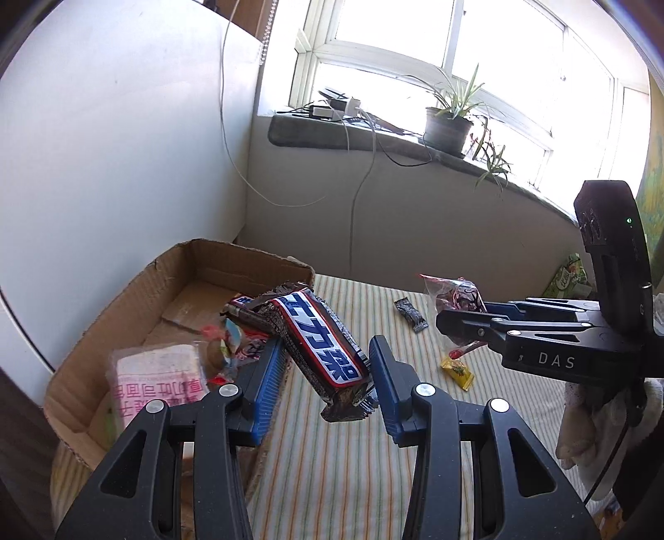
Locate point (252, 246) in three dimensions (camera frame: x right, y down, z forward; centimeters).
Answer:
(-22.6, -9.0, 74.8)

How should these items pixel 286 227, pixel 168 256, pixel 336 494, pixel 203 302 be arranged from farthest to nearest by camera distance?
pixel 286 227 > pixel 203 302 > pixel 168 256 > pixel 336 494

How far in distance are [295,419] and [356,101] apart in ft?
2.229

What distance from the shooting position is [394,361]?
0.314 ft

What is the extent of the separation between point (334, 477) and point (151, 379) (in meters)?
0.162

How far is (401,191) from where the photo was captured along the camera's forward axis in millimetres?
617

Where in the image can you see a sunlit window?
(477, 45)

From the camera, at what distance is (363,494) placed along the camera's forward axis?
146mm

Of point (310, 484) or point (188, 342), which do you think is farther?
point (188, 342)

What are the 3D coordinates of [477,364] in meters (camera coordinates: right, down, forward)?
(0.195, 0.115, 0.276)

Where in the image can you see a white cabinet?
(124, 145)

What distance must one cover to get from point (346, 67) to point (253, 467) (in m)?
1.508

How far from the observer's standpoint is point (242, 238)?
0.733 m

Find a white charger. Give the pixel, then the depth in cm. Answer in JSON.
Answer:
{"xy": [321, 111], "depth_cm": 60.0}

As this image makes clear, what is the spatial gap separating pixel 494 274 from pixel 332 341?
2.820 ft

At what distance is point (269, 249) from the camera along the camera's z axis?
29.39 inches

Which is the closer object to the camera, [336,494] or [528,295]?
[336,494]

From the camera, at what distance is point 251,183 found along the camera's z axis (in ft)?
2.083

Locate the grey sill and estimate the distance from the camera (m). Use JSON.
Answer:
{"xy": [396, 146], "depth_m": 0.554}

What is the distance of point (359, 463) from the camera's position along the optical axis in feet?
0.556

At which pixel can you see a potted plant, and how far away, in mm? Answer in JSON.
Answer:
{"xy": [448, 128], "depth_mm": 538}

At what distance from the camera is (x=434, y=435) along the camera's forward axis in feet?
0.184
